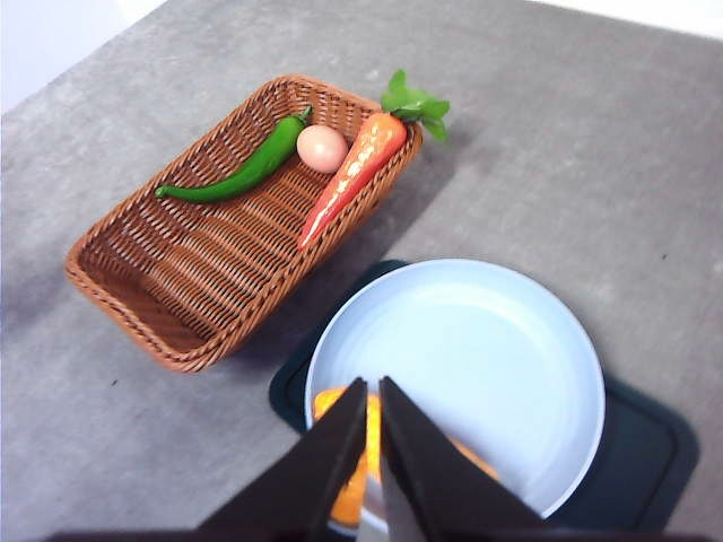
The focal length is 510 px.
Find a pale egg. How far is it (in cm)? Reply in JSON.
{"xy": [322, 148], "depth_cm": 47.4}
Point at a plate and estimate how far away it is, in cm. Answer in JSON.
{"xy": [475, 360], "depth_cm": 37.9}
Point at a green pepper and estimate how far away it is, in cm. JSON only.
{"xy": [238, 172], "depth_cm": 49.9}
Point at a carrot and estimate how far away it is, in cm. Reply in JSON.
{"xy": [353, 176], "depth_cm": 43.2}
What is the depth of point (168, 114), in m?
0.64
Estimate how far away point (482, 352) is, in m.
0.38
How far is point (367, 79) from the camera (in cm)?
60.5
